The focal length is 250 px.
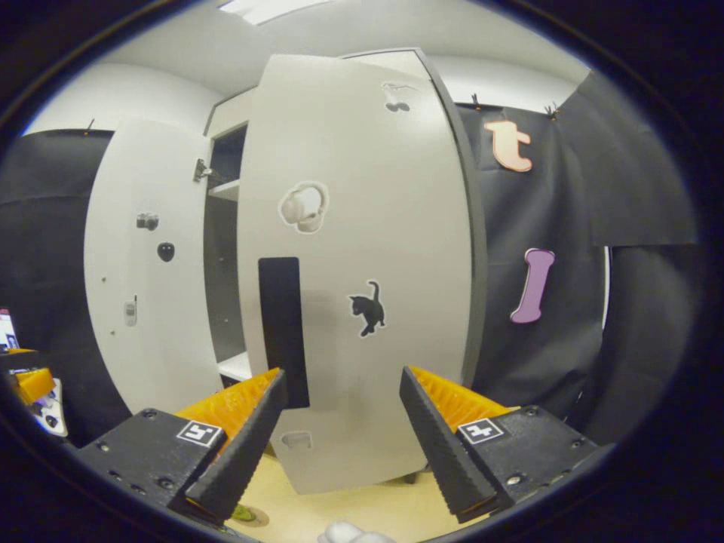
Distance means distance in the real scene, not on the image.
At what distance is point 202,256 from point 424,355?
454 mm

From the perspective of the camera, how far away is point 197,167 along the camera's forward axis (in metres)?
0.380

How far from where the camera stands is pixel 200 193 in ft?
1.315

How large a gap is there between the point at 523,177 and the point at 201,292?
1.038 m

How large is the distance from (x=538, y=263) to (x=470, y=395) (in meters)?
0.801

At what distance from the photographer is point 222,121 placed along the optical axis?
37.8 centimetres

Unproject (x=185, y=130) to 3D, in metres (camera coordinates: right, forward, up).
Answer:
(-0.363, 0.325, 0.354)

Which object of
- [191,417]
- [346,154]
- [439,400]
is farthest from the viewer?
[346,154]

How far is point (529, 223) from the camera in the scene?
2.206 feet

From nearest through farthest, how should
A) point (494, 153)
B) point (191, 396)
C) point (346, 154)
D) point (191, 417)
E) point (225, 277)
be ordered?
point (191, 417) → point (346, 154) → point (191, 396) → point (225, 277) → point (494, 153)

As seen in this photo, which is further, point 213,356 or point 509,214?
point 509,214

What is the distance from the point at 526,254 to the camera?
0.684 m

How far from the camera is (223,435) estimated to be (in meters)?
0.059

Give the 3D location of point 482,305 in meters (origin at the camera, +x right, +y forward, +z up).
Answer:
(0.148, 0.268, -0.045)

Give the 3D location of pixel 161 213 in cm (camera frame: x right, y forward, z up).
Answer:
(-36.1, 31.6, 12.5)

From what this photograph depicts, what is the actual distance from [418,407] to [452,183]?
260mm

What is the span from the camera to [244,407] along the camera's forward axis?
0.089 metres

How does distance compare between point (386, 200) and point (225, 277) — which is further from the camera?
point (225, 277)

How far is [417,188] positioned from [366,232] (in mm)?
84

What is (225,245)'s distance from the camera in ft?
1.591

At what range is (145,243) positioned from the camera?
290 mm

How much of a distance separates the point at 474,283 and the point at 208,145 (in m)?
0.599

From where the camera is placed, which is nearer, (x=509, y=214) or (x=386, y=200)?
(x=386, y=200)
